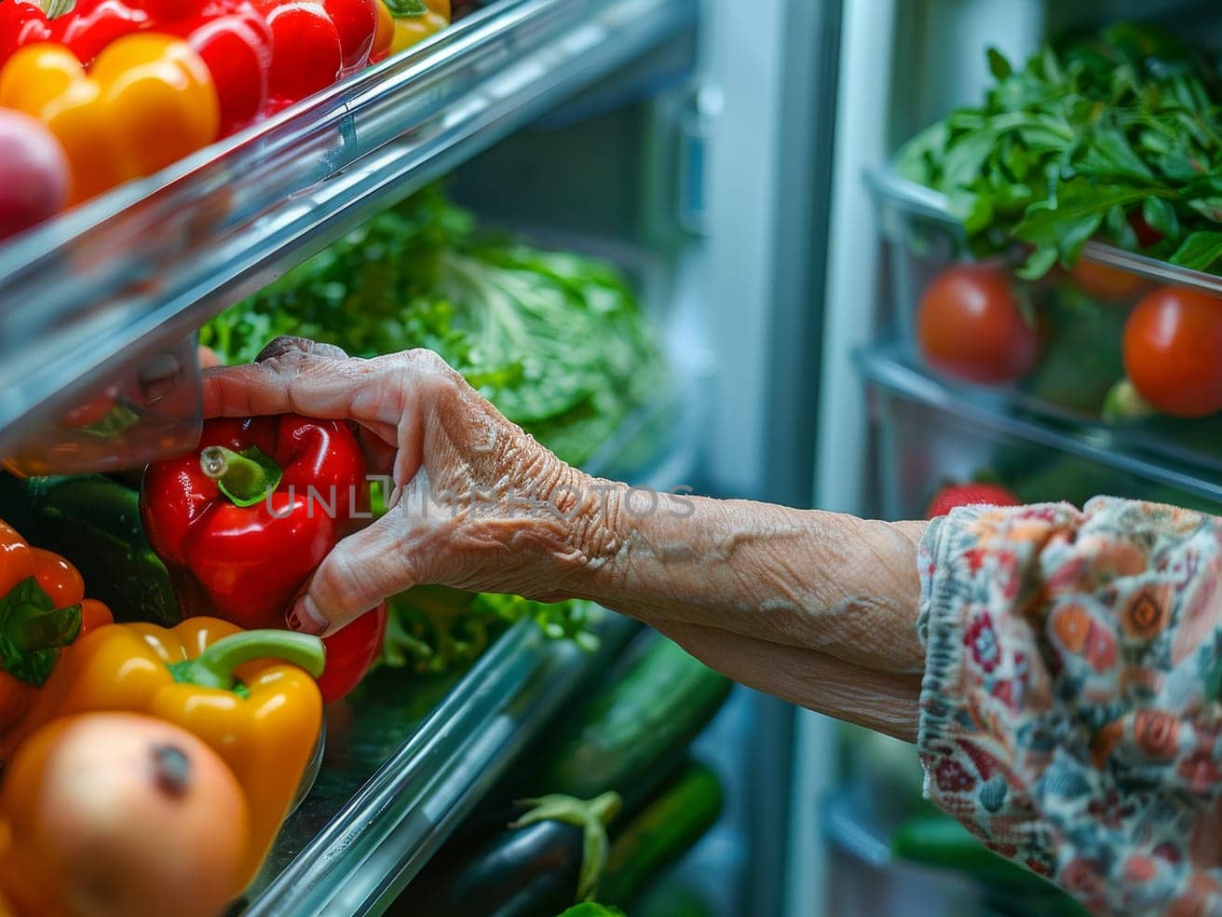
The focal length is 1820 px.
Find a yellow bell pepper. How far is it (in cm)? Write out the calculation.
Pixel: (205, 701)
Edges: (61, 653), (318, 740)
Size in pixels = sqrt((318 - 61)^2 + (740 - 653)^2) = 271 px
Physical size ≈ 7.6 cm
Depth = focal length * physical size / size in pixels = 1820 * 7.6 / 271 = 51.0 cm
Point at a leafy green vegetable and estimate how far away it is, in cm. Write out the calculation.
Pixel: (492, 340)
Edges: (407, 201), (586, 644)
Size in pixels = sqrt((586 - 407)^2 + (644 - 201)^2) = 478 px
Physical size ≈ 20.9 cm
Depth = focal length * physical size / size in pixels = 1820 * 20.9 / 478 = 79.6 cm
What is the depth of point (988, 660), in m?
0.55
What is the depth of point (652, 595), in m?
0.60
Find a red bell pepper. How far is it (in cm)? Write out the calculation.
Pixel: (263, 525)
Edges: (203, 427), (361, 677)
Size in pixels = sqrt((361 - 203)^2 + (677 - 427)^2) = 296 px
Physical size ≈ 9.0 cm
Depth = focal length * physical size / size in pixels = 1820 * 9.0 / 296 = 55.3 cm
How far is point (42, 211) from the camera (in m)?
0.45
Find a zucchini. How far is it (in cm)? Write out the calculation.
Pixel: (91, 539)
Edges: (4, 472), (181, 610)
Size in pixels = sqrt((181 - 4)^2 + (610 - 472)^2) = 224 px
Physical size ≈ 7.0 cm
Depth = focal length * physical size / size in pixels = 1820 * 7.0 / 224 = 56.9 cm
